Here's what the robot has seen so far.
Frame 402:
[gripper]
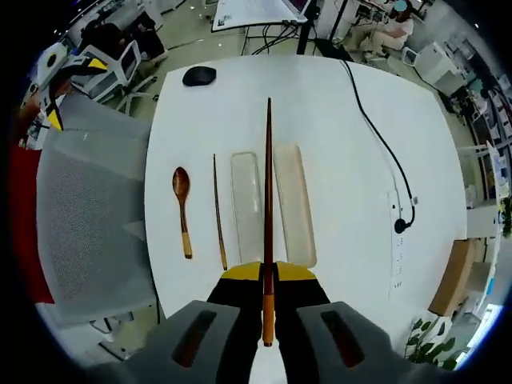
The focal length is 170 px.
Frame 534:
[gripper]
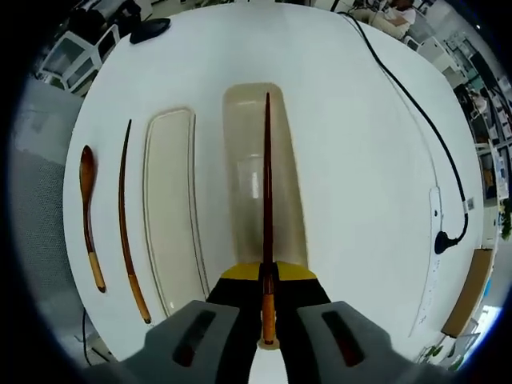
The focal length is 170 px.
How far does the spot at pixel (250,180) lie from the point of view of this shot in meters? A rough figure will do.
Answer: about 0.14 m
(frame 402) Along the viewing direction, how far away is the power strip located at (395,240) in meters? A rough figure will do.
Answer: about 0.31 m
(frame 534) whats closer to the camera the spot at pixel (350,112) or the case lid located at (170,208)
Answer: the case lid located at (170,208)
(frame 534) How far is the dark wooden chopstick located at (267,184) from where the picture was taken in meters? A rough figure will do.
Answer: about 0.14 m
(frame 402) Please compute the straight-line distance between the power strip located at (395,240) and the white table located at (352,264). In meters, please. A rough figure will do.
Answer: about 0.14 m
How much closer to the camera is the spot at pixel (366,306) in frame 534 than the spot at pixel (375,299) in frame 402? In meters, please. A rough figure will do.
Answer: 0.15 m
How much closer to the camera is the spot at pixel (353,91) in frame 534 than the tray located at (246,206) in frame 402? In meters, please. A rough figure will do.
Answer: 0.15 m
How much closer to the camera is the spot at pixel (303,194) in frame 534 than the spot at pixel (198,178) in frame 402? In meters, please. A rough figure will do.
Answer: 0.19 m
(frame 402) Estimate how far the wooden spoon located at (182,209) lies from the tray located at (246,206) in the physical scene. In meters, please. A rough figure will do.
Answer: about 0.13 m
